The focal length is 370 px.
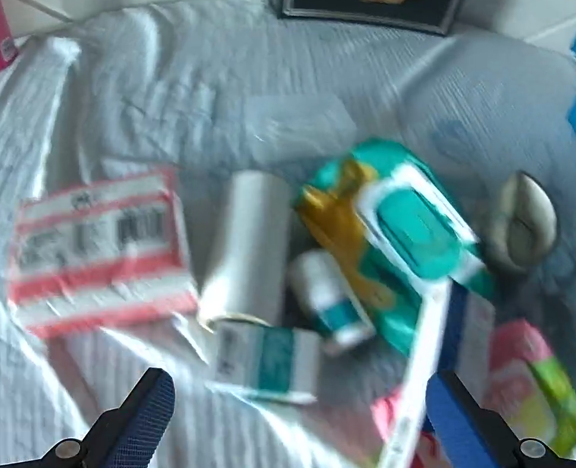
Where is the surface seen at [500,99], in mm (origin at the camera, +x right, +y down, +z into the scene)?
(288, -194, 422)

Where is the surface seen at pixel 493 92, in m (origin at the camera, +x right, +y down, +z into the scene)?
(0.283, -0.206, 0.428)

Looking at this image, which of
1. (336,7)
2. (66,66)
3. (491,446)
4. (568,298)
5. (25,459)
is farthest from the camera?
(336,7)

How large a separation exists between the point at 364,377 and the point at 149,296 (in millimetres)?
139

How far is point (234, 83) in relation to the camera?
36.2 cm

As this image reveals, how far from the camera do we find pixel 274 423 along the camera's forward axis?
0.196 meters

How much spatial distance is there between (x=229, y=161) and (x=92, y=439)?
0.257m

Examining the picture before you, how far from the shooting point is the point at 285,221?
234 mm

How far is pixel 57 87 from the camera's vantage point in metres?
0.337

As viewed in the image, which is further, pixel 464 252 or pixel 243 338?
pixel 464 252

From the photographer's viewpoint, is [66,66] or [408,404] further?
[66,66]

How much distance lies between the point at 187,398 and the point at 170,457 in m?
0.039

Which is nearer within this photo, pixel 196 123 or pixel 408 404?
pixel 408 404

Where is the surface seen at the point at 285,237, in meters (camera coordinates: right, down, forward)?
(-0.002, 0.002, 0.231)

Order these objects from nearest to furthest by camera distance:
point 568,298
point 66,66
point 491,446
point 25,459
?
point 491,446, point 25,459, point 568,298, point 66,66

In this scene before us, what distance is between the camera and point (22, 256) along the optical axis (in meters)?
0.179

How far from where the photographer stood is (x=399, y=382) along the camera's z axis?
21.5 cm

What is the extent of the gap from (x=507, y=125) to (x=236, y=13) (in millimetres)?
399

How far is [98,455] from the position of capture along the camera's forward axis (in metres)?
0.061

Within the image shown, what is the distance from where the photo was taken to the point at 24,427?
17.1 centimetres

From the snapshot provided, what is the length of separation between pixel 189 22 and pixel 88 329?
0.422 metres

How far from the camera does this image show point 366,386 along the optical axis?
0.213m

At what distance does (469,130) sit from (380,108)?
106 millimetres
